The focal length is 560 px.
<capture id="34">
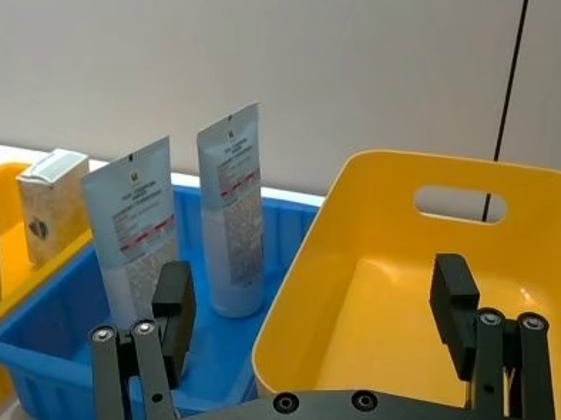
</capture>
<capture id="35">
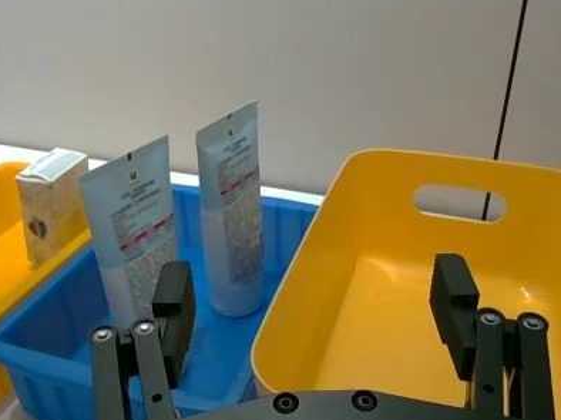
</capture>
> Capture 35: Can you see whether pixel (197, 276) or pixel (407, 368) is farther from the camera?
pixel (197, 276)
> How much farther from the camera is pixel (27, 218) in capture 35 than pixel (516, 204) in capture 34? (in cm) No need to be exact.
11
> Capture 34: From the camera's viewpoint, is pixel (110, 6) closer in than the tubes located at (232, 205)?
No
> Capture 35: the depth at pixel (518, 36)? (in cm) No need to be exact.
53
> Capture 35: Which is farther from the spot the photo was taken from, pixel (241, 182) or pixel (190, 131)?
pixel (190, 131)
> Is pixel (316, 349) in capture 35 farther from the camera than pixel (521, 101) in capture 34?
No
